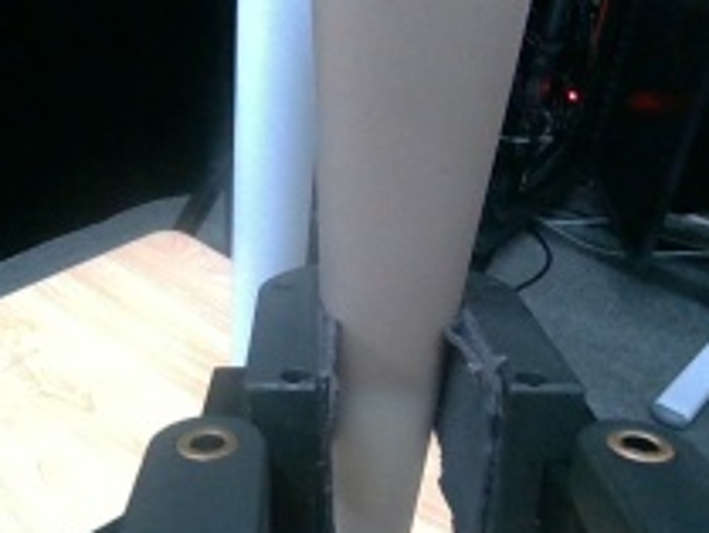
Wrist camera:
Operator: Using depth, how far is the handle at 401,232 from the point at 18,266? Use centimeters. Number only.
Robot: 160.5
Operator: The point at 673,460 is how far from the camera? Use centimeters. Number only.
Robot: 6.9
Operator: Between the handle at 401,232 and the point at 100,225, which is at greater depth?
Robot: point at 100,225
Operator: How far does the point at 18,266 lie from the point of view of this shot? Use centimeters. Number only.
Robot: 151.6
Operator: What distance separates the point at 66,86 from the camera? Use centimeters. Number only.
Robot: 139.2
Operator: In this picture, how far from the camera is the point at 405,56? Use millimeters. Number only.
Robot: 69
